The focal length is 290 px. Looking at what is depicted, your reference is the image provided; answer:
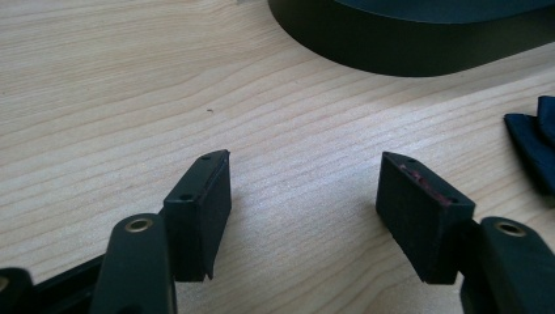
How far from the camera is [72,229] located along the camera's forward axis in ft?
0.336

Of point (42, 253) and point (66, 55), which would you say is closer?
point (42, 253)

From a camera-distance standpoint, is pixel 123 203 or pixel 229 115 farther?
pixel 229 115

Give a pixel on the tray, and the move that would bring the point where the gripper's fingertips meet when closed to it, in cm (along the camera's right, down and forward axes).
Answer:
(405, 45), offset (4.7, -5.8, 1.3)

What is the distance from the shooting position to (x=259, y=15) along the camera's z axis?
16.7 centimetres

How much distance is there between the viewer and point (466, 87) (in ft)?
0.458

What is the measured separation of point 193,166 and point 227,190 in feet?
0.046

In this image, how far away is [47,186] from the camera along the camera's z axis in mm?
111

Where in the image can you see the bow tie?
[537, 140]

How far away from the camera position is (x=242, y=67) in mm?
145

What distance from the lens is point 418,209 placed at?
73 mm

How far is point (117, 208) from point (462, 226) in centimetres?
11.2

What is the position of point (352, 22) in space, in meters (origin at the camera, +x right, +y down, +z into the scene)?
(0.033, -0.060, 0.126)

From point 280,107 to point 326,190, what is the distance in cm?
4.5

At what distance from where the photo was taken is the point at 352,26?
5.02 inches

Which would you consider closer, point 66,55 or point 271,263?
point 271,263

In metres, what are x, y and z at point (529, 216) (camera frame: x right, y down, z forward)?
(0.095, 0.022, 0.106)

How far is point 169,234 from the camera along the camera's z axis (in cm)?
6.6

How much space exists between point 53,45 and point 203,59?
0.084m
